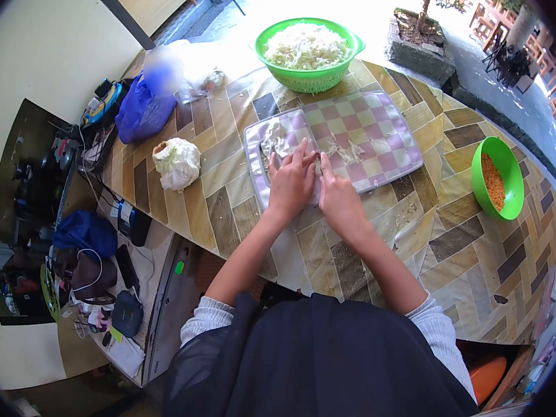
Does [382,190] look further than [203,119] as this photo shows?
No

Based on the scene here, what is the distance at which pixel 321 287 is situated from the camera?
37.8 centimetres

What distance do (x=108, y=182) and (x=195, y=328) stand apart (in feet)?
1.830

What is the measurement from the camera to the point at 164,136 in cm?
50.4

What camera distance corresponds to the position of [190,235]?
1.433ft

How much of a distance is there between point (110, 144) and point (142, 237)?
0.353 m

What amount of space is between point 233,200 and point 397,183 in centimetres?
34.1

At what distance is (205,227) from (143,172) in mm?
260

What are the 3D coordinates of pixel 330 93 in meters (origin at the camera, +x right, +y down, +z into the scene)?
(0.126, -0.271, 0.445)

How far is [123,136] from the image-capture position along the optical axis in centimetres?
42.9

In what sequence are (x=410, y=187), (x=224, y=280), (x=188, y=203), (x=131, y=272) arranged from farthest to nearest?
(x=131, y=272)
(x=188, y=203)
(x=410, y=187)
(x=224, y=280)

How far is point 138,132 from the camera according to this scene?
450 millimetres

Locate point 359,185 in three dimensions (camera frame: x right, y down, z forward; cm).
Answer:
(15.8, -4.3, 38.9)

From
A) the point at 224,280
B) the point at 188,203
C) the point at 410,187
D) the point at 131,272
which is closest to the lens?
the point at 224,280

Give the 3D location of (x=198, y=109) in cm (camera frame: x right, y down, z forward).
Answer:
(-21.3, -26.6, 50.2)

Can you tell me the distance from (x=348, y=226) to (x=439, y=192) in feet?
0.871

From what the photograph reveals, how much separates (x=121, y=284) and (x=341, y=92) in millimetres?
997

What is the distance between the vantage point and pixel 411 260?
35.6 centimetres

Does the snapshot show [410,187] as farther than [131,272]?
No

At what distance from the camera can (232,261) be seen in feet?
1.135

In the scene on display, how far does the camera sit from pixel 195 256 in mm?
798

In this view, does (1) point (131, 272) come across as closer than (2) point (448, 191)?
No

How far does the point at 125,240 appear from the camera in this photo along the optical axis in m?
0.681
